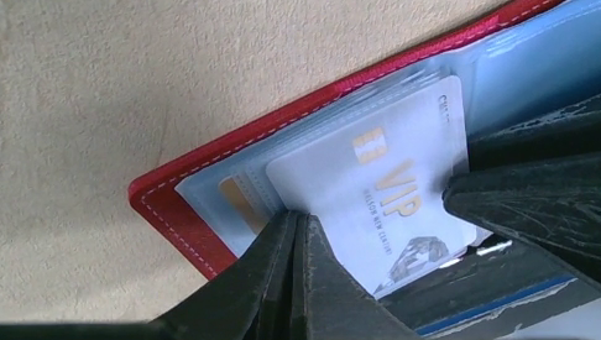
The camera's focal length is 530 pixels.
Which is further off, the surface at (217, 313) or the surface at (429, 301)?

surface at (429, 301)

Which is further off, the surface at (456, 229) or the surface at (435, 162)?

surface at (456, 229)

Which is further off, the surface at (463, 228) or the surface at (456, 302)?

surface at (456, 302)

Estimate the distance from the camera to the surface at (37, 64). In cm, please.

10

